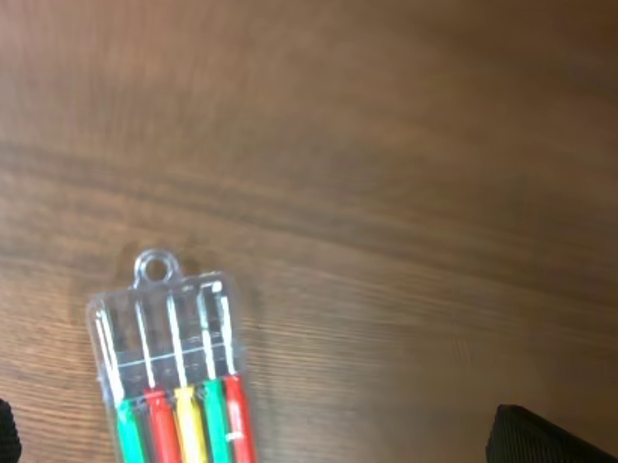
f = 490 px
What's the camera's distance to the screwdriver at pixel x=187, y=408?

25.9 cm from the camera.

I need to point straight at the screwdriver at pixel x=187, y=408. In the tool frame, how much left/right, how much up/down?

It's 3.6 cm left and 11.4 cm down in the gripper's frame.

